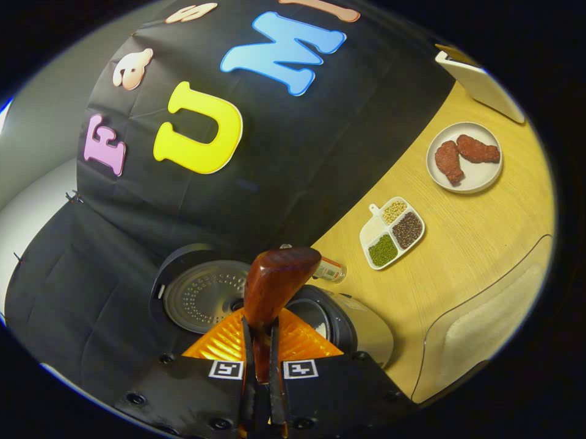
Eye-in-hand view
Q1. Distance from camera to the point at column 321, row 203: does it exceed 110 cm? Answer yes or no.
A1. no

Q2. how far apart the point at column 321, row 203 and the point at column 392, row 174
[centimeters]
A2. 28.7

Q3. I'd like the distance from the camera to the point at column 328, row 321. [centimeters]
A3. 23.3

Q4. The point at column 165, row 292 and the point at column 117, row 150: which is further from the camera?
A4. point at column 117, row 150

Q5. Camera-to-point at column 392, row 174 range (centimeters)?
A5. 54.5

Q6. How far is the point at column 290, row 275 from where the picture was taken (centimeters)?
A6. 8.3

